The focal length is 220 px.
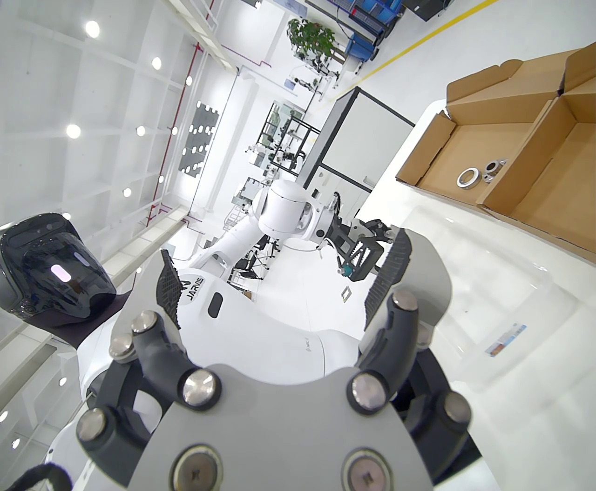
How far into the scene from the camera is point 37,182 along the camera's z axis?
9.624 ft

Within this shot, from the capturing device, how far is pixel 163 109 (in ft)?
15.577

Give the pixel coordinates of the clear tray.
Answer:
(512, 288)

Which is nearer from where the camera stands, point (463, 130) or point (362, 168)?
point (463, 130)

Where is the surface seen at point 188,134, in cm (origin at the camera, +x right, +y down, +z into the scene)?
(-245.1, -264.2, 558.7)

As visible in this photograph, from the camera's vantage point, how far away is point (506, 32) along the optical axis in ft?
4.436

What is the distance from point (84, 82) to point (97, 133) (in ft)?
2.503

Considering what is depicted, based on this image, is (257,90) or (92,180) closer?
(92,180)

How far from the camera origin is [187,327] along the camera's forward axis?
370 millimetres

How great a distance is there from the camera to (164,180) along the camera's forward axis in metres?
5.696

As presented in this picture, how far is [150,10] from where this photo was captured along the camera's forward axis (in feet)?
10.666

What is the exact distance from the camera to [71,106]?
114.60 inches

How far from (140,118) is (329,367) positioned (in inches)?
212.12

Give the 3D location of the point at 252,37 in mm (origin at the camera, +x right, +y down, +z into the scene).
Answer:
(-755, -4634, 4924)

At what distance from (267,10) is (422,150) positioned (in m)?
6.260

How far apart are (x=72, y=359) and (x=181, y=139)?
4974 mm

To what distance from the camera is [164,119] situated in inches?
191.91
